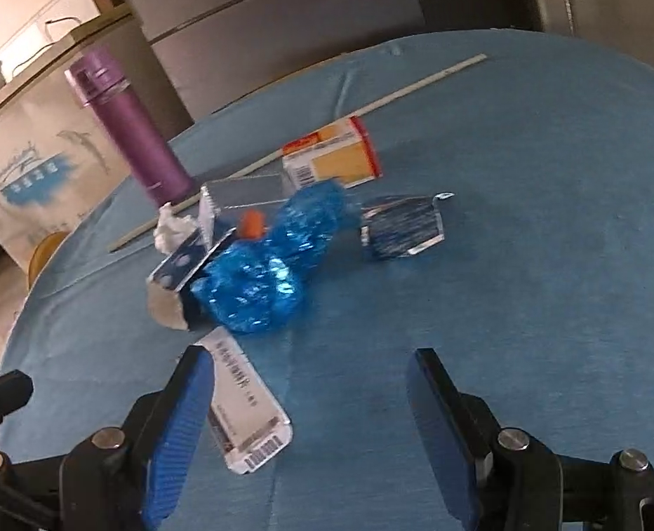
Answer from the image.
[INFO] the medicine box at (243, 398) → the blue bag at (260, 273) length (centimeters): 8.4
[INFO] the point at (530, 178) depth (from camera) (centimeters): 32.9
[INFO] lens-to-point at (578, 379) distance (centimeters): 20.7
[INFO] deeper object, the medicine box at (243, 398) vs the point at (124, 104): point at (124, 104)
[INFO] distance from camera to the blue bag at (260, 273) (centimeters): 28.8
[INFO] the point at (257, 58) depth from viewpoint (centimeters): 81.1
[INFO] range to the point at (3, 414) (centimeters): 13.5
